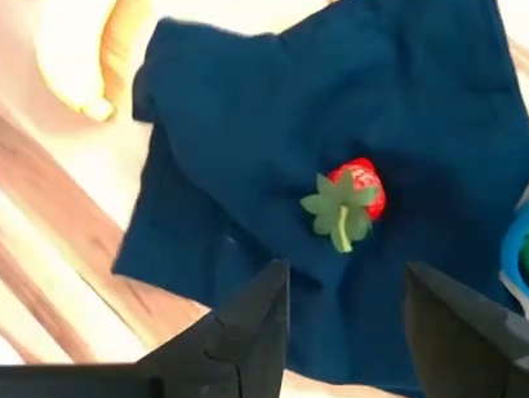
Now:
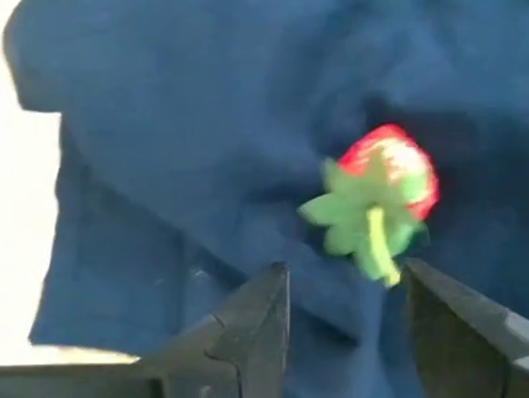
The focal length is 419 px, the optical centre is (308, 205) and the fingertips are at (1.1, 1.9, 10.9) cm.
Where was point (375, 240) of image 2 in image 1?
[341, 227]
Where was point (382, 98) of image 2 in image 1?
[360, 141]
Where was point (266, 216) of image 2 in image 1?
[278, 204]
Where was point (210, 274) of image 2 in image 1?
[235, 240]
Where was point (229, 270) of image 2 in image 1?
[249, 238]
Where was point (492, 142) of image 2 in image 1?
[425, 174]
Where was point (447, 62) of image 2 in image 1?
[406, 123]
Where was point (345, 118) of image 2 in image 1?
[334, 150]
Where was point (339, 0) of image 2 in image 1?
[342, 77]
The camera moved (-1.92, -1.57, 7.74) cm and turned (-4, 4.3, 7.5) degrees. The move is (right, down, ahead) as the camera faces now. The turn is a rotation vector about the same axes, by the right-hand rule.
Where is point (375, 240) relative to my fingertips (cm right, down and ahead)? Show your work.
Match in image 1: (341, 227)
Lens distortion: small
Without the rotation = (341, 227) rotated by (4, -4.3, -7.5) degrees = (310, 195)
Disparity in x = 310 - 375 = -65 px
Pixels from centre = 310 - 308 = 2 px
Depth = (focal length · move right - pixels from centre · move ahead) / disparity = (419 · (-1.92) - 2 · 7.74) / (-65) = (-804.48 - 15.48) / (-65) = -819.96 / (-65) = 12.6 cm
Right of the camera = (x - centre x) · depth / focal length = (375 - 308) · 12.6 / 419 = 2.0 cm
Down from the camera = (y - centre y) · depth / focal length = (240 - 205) · 12.6 / 419 = 1.1 cm
Offset = (right, down, depth) - fingertips = (2.0, 1.1, 12.6) - (1.1, 1.9, 10.9) = (0.9, -0.8, 1.7) cm
Would closing now pinch that exact spot? no
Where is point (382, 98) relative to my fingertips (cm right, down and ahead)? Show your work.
Match in image 1: (360, 141)
Lens distortion: small
Without the rotation = (360, 141) rotated by (4, -4.3, -7.5) degrees = (318, 107)
Disparity in x = 318 - 382 = -64 px
Pixels from centre = 318 - 308 = 10 px
Depth = (focal length · move right - pixels from centre · move ahead) / disparity = (419 · (-1.92) - 10 · 7.74) / (-64) = (-804.48 - 77.4) / (-64) = -881.88 / (-64) = 13.8 cm
Right of the camera = (x - centre x) · depth / focal length = (382 - 308) · 13.8 / 419 = 2.4 cm
Down from the camera = (y - centre y) · depth / focal length = (98 - 205) · 13.8 / 419 = -3.5 cm
Offset = (right, down, depth) - fingertips = (2.4, -3.5, 13.8) - (1.1, 1.9, 10.9) = (1.3, -5.4, 2.9) cm
Would closing now pinch that exact spot? no
